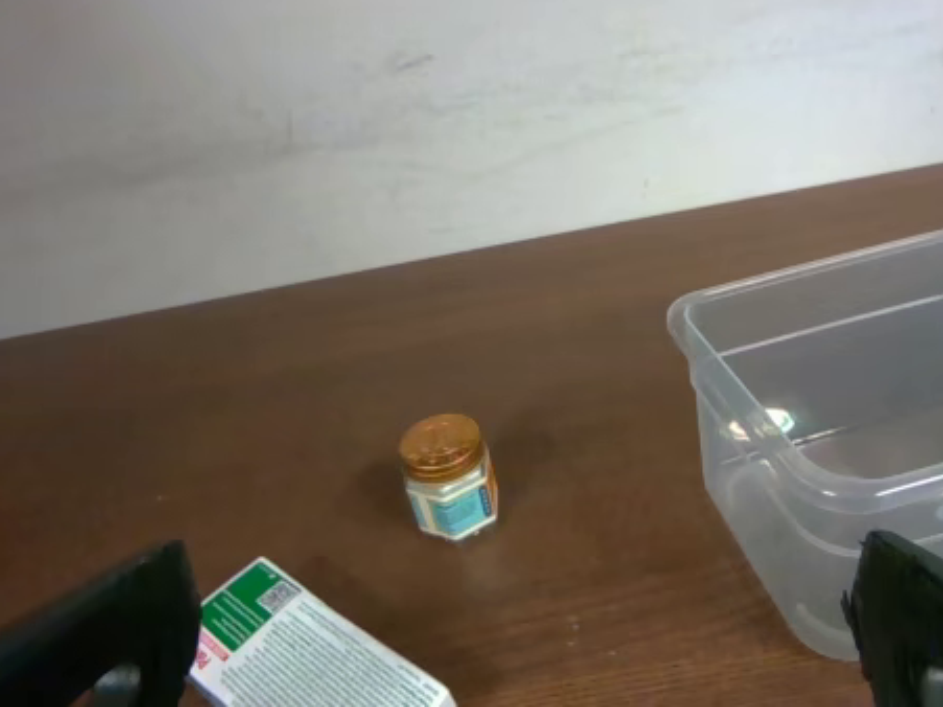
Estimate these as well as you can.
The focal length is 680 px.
Checking alignment with the container at (927,406): does the arm go left or right?
Answer: right
Would the container at (927,406) remain out ahead of the end effector after it moves 10 centimetres forward?
Answer: yes
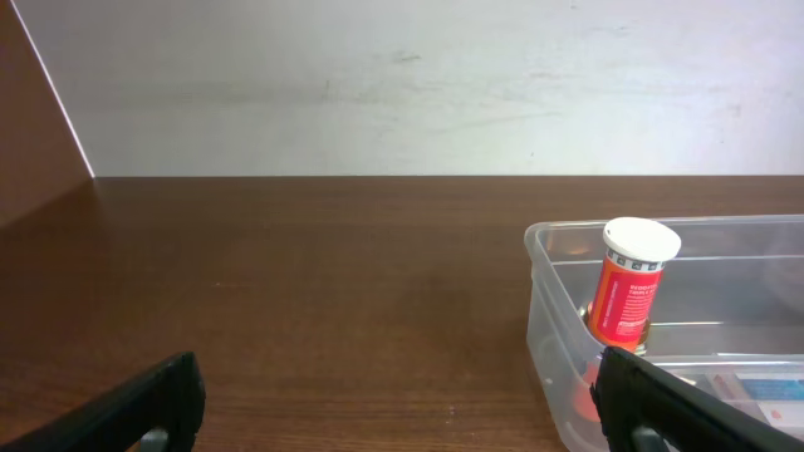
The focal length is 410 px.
Checking alignment with the container at (726,313): does the arm go left or right?
Answer: right
Would the container at (726,313) remain out ahead of the end effector after it moves 44 centimetres forward?
Answer: no
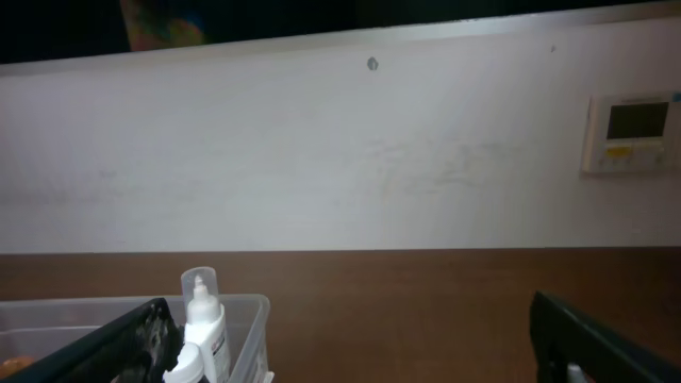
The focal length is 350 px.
Checking alignment with the container at (44,325): does the arm go left or right?
Answer: left
Would the container at (44,325) remain out ahead of the end effector after it moves 40 centimetres forward?
Answer: no
